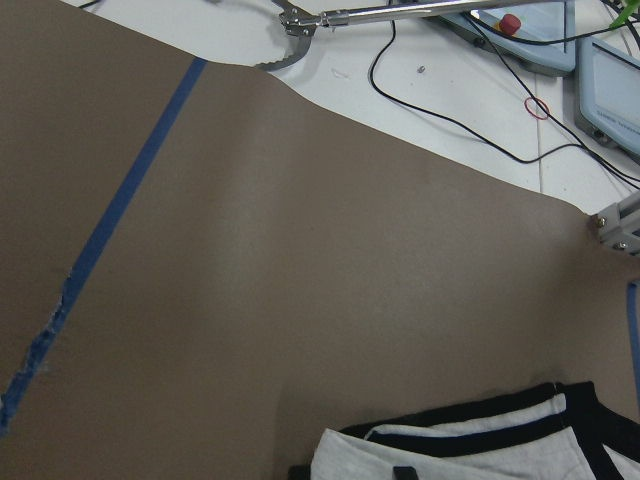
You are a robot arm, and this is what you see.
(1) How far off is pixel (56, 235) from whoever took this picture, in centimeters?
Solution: 26.7 centimeters
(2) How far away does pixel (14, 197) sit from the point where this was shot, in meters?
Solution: 0.270 meters
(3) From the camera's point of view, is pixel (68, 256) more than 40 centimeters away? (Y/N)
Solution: N
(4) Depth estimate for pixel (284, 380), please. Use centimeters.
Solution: 27.0 centimeters
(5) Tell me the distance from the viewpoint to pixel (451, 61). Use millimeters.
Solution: 655 millimeters
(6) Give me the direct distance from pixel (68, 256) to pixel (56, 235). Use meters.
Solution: 0.015 meters
